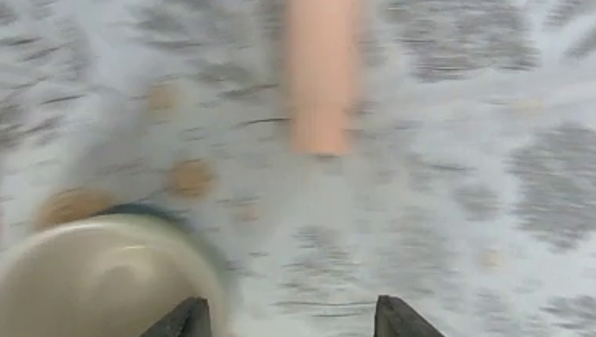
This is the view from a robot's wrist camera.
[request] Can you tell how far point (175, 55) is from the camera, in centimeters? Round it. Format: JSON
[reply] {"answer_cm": 31}
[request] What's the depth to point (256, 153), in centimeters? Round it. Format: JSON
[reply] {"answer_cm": 31}
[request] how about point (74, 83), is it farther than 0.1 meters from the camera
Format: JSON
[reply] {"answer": true}
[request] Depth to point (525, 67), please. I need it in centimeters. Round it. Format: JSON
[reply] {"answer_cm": 33}
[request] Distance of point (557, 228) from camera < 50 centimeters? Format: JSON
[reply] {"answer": true}
